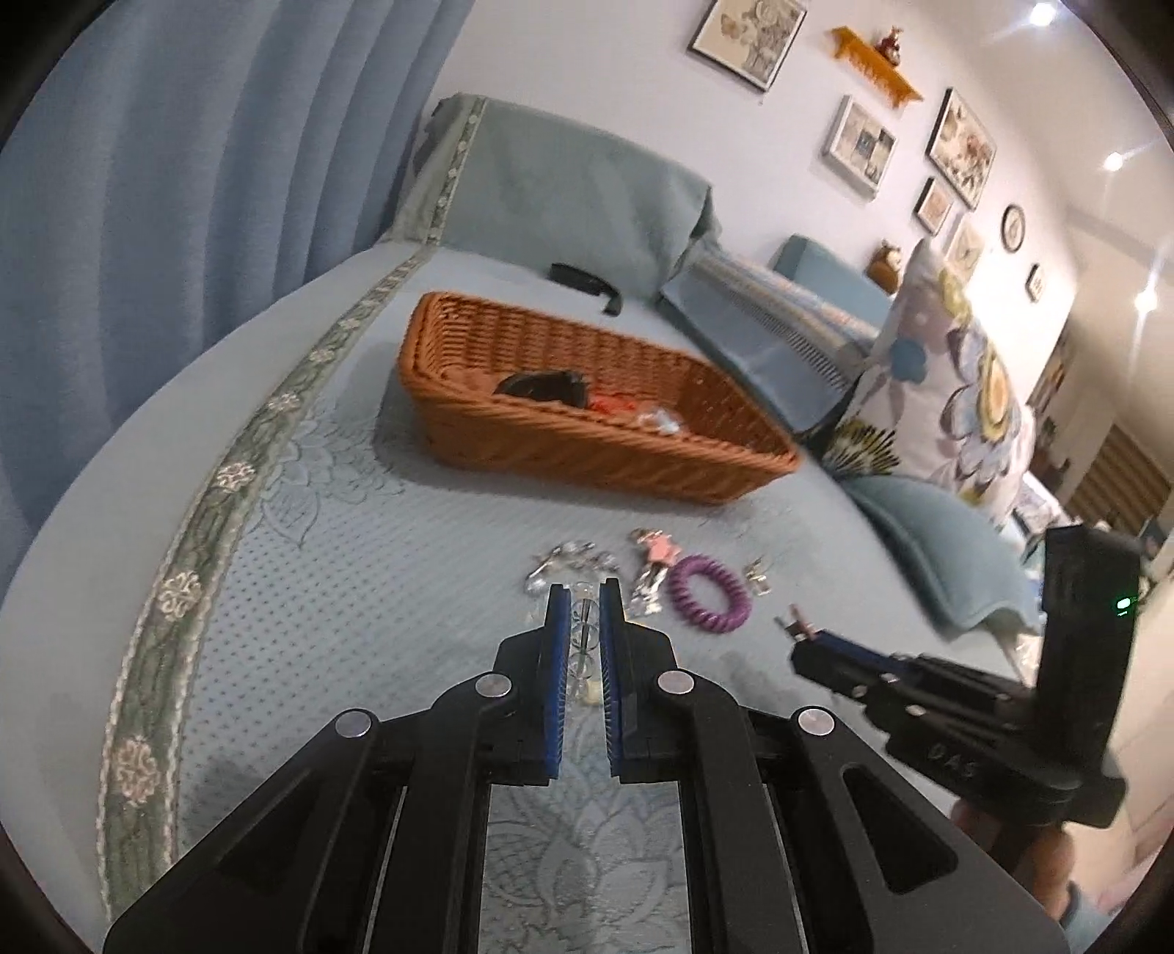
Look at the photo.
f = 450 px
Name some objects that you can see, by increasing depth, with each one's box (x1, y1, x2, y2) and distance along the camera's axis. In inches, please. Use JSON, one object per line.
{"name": "purple spiral hair tie", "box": [667, 555, 752, 633], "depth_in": 9.9}
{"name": "small metal charm", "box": [628, 528, 682, 617], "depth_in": 10.2}
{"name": "small metal charm", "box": [743, 557, 772, 597], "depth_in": 11.1}
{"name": "black plastic object", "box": [495, 371, 588, 409], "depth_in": 11.3}
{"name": "brown wicker basket", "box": [398, 293, 799, 503], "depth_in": 14.2}
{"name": "floral pillow", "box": [823, 240, 1026, 523], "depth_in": 18.8}
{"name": "black plastic object", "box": [549, 263, 623, 316], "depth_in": 39.6}
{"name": "teal cushion", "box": [773, 235, 892, 330], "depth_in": 49.7}

